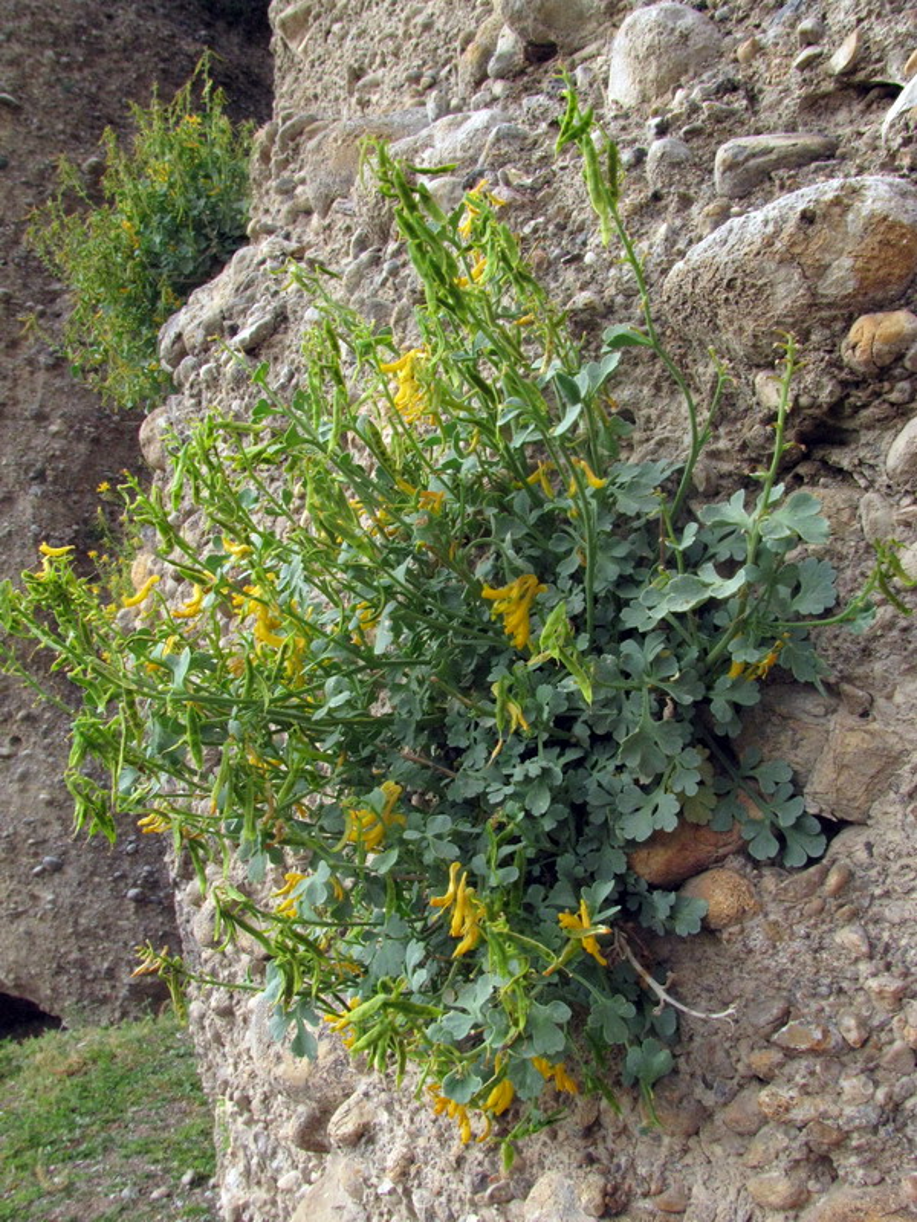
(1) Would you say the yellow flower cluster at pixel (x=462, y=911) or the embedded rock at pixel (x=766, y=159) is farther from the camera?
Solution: the embedded rock
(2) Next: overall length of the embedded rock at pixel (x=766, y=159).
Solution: about 6.3 cm
